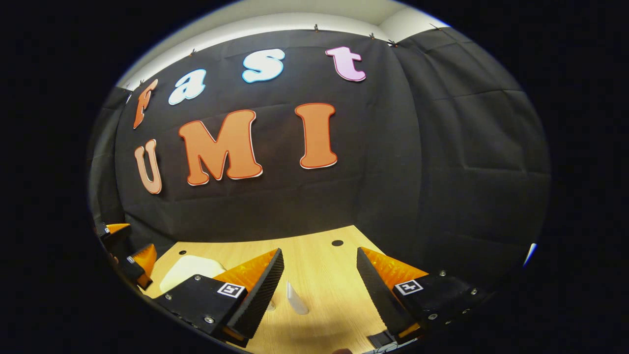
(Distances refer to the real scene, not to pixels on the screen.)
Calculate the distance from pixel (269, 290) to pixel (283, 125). 644 mm
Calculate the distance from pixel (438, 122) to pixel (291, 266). 1018 mm
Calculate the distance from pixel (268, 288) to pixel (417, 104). 995 mm
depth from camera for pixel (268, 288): 89 mm
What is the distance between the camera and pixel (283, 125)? 615 mm
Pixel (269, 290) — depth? 90 mm
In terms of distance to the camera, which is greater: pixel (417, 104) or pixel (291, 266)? pixel (417, 104)
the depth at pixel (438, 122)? 559 mm
